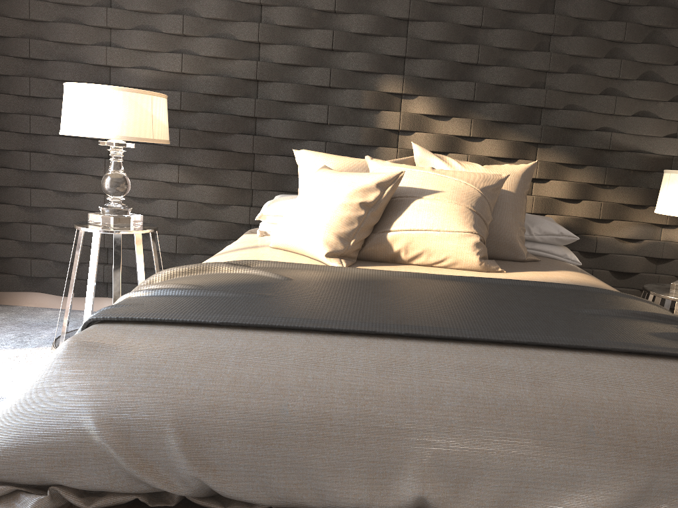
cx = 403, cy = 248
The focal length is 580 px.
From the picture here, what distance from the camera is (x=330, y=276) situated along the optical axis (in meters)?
1.89

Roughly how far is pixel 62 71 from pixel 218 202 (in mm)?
1063

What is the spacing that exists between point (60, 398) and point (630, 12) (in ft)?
10.7

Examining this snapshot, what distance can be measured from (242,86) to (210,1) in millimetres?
463

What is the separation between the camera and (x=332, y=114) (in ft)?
10.6

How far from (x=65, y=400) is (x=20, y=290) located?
101 inches

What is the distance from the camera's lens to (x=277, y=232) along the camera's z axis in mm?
2372

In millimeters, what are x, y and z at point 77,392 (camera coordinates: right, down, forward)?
(-681, 302, 1218)

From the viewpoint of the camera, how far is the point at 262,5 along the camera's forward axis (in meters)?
3.17

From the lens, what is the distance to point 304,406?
4.02 feet

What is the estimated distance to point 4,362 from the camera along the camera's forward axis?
256 cm

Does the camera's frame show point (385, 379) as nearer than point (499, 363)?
Yes

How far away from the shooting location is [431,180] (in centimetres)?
241

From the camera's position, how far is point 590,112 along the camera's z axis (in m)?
3.30

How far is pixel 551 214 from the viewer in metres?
3.38

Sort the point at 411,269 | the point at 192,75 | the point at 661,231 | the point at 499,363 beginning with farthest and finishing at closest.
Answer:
the point at 661,231 → the point at 192,75 → the point at 411,269 → the point at 499,363

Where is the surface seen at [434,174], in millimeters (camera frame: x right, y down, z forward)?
(133, -310, 2444)

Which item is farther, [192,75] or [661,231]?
[661,231]

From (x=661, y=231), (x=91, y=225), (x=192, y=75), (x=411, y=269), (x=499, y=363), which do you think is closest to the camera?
(x=499, y=363)

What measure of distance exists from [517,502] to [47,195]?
3.10 m

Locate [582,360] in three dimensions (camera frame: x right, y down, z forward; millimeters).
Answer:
(439, 275, 1421)

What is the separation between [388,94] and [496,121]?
624mm

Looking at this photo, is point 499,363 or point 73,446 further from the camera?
point 499,363
